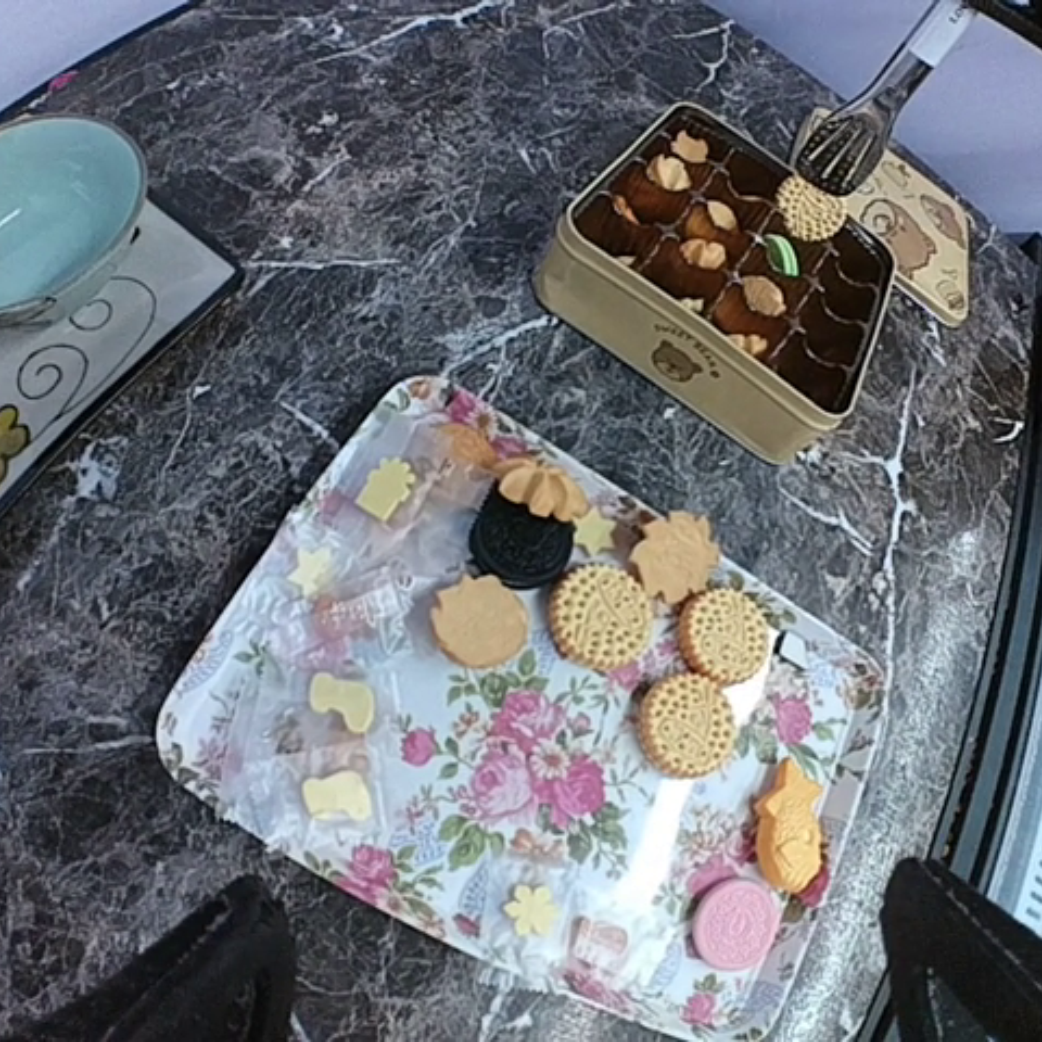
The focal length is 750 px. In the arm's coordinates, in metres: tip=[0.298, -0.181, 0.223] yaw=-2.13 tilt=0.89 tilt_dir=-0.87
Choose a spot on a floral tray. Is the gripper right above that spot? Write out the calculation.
Floral tray: at (509, 776)
Spot straight below the gripper: (405, 861)
Gap right in the picture ≈ 0.043 m
Gap up in the picture ≈ 0.037 m
Picture right, in the arm's axes = (cos(yaw), sin(yaw)) = (cos(-2.13), sin(-2.13)) = (-0.531, -0.848)
Picture up, in the arm's axes = (-sin(yaw), cos(yaw)) = (0.848, -0.531)
Move = gap right × picture right + gap up × picture up = 0.043 × (-0.531, -0.848) + 0.037 × (0.848, -0.531) = (0.009, -0.056) m
Goal = tip + move = (0.298, -0.181) + (0.009, -0.056) = (0.307, -0.237) m
Length of the move = √(0.009² + (-0.056)²) = 0.057 m
Lined up (within 0.02 m)? 0.057 ≥ 0.02, so no
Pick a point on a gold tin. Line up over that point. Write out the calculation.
Gold tin: at (624, 305)
Spot straight below the gripper: (405, 861)
Gap right in the picture ≈ 0.088 m
Gap up in the picture ≈ 0.264 m
Picture right, in the arm's axes = (cos(yaw), sin(yaw)) = (cos(-2.13), sin(-2.13)) = (-0.531, -0.848)
Picture up, in the arm's axes = (-sin(yaw), cos(yaw)) = (0.848, -0.531)
Move = gap right × picture right + gap up × picture up = 0.088 × (-0.531, -0.848) + 0.264 × (0.848, -0.531) = (0.177, -0.215) m
Goal = tip + move = (0.298, -0.181) + (0.177, -0.215) = (0.475, -0.396) m
Length of the move = √(0.177² + (-0.215)²) = 0.278 m
Lined up to begin with (within 0.02 m)? 0.278 ≥ 0.02, so no
